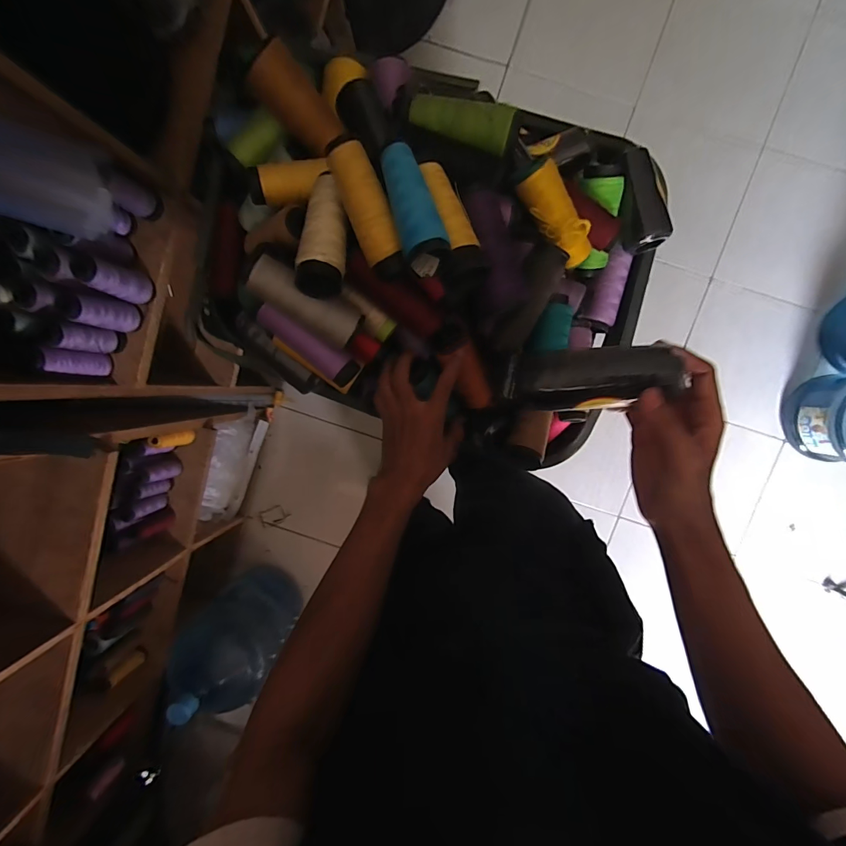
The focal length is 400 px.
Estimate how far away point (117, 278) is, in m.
0.57
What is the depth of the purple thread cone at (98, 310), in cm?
59.1
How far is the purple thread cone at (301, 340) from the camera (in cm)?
40.6
